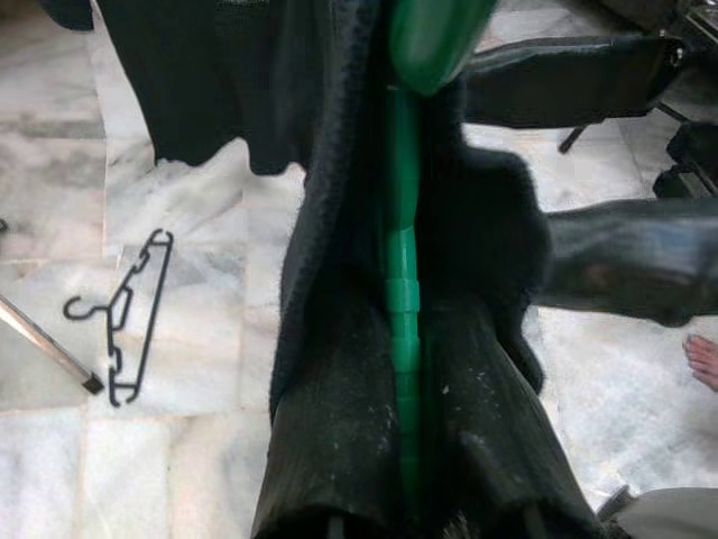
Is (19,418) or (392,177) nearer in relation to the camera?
(392,177)

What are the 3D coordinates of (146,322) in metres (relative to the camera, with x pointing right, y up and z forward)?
(-0.409, -0.097, 0.873)

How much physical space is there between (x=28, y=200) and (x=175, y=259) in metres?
0.380

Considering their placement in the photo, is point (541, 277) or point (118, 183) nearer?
point (541, 277)

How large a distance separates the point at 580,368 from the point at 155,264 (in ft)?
2.858

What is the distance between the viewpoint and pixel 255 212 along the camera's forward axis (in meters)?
0.987

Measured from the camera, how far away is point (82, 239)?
3.122ft

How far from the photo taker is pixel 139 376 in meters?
0.830

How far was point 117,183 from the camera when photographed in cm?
101.8

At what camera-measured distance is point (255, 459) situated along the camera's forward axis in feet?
2.541

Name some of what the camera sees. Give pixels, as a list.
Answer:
- spare black hanger [125,326]

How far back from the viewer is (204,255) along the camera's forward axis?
37.00 inches

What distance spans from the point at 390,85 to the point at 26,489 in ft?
3.145

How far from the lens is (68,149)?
3.473 feet

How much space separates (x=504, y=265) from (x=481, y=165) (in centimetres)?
1.9

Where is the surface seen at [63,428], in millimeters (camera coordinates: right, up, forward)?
(-515, -273, 788)

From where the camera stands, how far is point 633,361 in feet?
2.870

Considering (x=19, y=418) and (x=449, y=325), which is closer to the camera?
(x=449, y=325)
